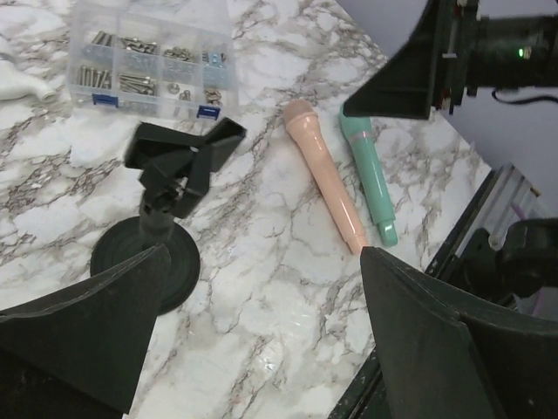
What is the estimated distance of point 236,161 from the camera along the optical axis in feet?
1.51

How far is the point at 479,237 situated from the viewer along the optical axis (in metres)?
0.58

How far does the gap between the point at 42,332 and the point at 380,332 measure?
99 mm

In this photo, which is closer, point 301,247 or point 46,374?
point 46,374

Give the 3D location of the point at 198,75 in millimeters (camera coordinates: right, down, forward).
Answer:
(-112, -187, 459)

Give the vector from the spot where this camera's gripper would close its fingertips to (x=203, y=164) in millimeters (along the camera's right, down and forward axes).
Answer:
(-37, -46, 40)

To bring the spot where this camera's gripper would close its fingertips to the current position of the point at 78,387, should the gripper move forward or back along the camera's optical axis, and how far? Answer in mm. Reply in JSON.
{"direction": "back", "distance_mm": 69}

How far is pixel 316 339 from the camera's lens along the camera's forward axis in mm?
410

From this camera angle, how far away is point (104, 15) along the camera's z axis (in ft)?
1.52

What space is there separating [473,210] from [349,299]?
0.33 meters

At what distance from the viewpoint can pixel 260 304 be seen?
1.310 feet

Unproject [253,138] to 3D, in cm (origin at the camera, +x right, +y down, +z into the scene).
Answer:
(-4.0, -10.7, 48.5)

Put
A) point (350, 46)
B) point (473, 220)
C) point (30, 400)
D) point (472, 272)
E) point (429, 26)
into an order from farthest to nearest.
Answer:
point (350, 46) > point (473, 220) > point (472, 272) > point (429, 26) > point (30, 400)

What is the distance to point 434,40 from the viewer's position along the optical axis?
260 mm

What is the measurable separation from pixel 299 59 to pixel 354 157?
198mm

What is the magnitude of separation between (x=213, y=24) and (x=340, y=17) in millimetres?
283

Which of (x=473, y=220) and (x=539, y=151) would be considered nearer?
(x=473, y=220)

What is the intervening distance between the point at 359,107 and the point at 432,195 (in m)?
0.33

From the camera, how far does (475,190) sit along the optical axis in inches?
24.96

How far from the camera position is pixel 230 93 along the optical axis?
498mm

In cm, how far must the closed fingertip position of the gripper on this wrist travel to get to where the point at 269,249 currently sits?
28.3

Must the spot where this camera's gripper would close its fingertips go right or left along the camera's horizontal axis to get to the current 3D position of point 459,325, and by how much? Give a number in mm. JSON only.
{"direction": "right", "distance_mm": 43}

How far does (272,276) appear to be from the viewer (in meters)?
0.42

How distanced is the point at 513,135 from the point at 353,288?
0.49m

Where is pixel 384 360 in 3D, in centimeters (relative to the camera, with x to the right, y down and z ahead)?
(3.5, 5.0, 11.6)

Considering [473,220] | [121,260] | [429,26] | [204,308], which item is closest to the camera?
[429,26]

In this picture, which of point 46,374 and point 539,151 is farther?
point 539,151
